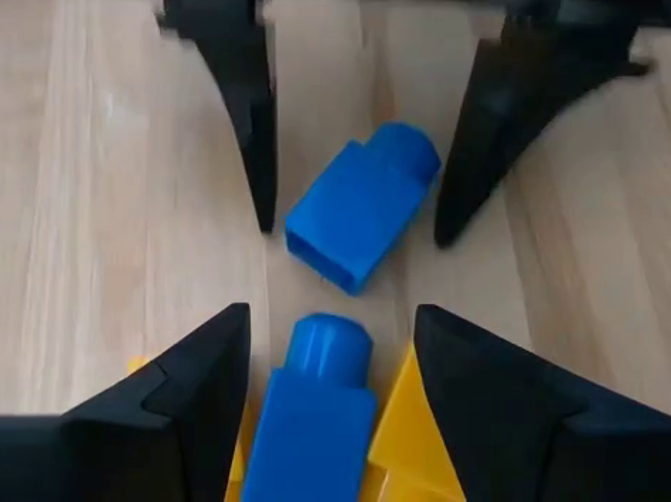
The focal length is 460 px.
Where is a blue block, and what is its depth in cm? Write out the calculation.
Location: (353, 212)
Opposite edges: (326, 171), (404, 227)
Apparent size = √((404 - 326)² + (227 - 171)²) = 96 px
Actual size ≈ 3.1 cm
Distance = focal length × actual size / apparent size = 460 × 3.1 / 96 = 14.9 cm
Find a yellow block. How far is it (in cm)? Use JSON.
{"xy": [409, 475], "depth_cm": 12.5}
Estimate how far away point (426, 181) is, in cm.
16.1
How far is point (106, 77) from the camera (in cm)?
19.9
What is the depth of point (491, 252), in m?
0.172
